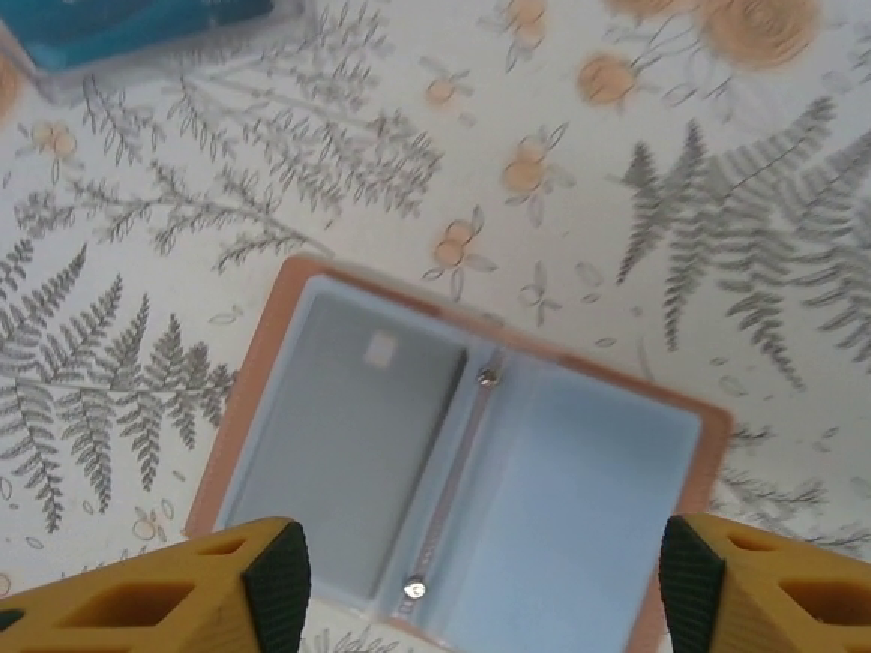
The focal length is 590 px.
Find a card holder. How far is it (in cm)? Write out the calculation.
Pixel: (482, 482)
Edges: (403, 627), (517, 333)
Apparent size = sqrt((517 - 403)^2 + (627 - 333)^2) = 315 px
Physical size ≈ 10.4 cm
Distance from the camera = focal length * physical size / apparent size = 590 * 10.4 / 315 = 19.5 cm
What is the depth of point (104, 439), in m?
0.209
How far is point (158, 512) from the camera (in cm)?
20.5
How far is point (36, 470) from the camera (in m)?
0.210
